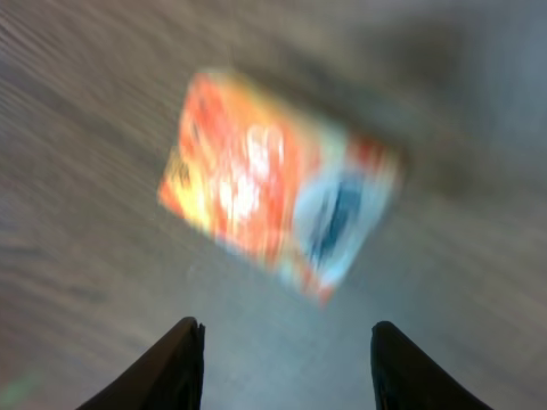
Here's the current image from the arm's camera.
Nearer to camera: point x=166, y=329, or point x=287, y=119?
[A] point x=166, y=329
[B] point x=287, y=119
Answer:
[B] point x=287, y=119
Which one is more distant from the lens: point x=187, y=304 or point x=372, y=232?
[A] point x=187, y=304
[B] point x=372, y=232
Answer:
[A] point x=187, y=304
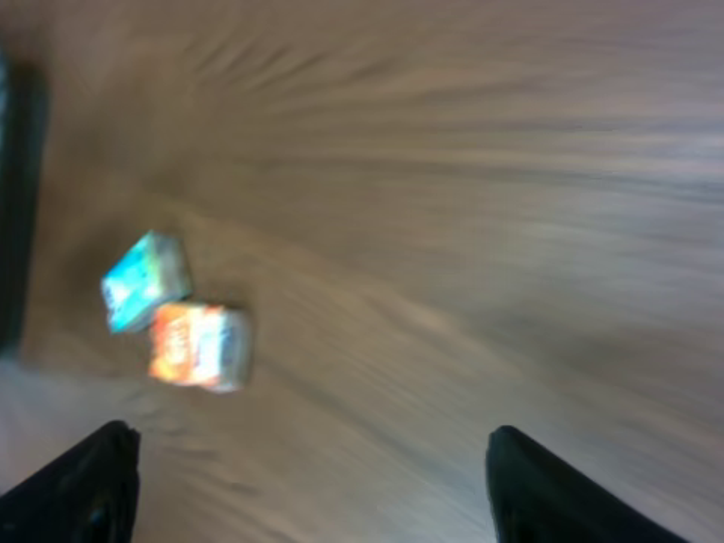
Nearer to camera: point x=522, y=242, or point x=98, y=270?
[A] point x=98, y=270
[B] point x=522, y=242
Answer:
[B] point x=522, y=242
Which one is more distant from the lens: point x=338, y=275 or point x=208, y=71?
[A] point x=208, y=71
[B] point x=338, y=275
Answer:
[A] point x=208, y=71
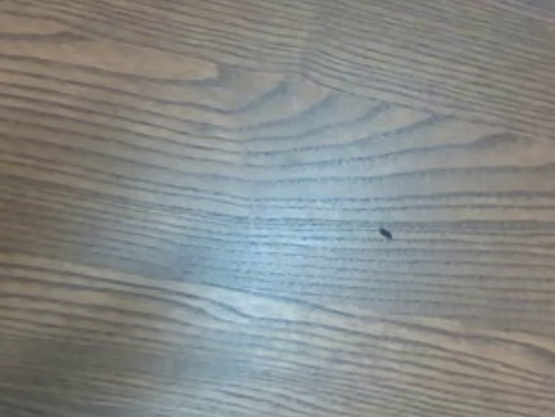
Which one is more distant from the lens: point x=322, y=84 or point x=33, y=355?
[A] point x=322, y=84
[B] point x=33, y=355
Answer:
[A] point x=322, y=84
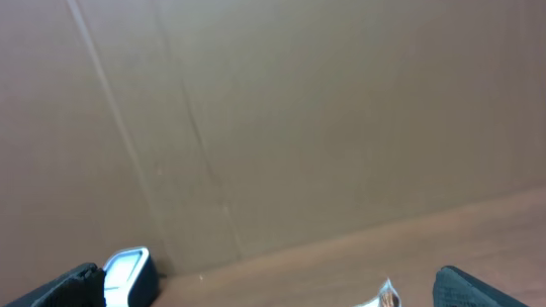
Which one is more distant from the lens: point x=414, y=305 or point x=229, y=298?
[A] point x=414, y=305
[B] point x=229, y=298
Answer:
[B] point x=229, y=298
